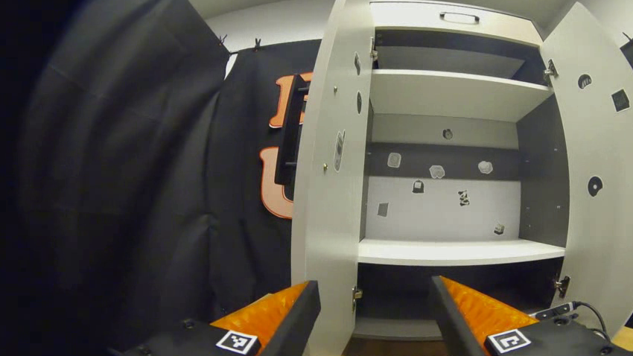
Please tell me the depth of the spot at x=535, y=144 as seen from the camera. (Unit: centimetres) 46.1
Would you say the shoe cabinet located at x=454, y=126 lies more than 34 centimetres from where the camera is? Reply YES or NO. YES
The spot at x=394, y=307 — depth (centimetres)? 50.8
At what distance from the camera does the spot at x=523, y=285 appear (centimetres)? 41.9
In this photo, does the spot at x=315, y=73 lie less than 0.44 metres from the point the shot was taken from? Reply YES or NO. YES
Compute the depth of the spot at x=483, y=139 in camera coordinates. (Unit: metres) 0.608
